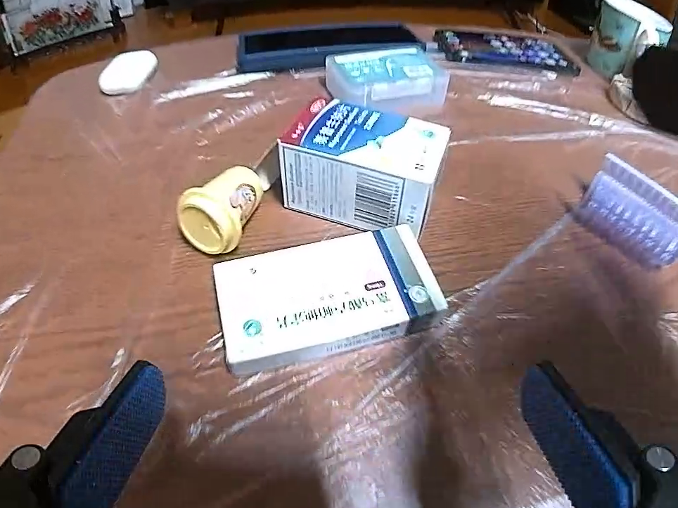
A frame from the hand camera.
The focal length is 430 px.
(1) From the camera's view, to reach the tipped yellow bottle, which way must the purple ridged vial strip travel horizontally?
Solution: left
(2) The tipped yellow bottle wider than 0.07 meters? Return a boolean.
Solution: false
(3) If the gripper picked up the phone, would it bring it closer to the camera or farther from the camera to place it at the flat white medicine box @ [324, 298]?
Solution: closer
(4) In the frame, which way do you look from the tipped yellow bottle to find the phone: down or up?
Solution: up
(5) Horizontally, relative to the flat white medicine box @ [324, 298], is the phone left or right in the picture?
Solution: right
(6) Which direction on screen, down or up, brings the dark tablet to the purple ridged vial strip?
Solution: down
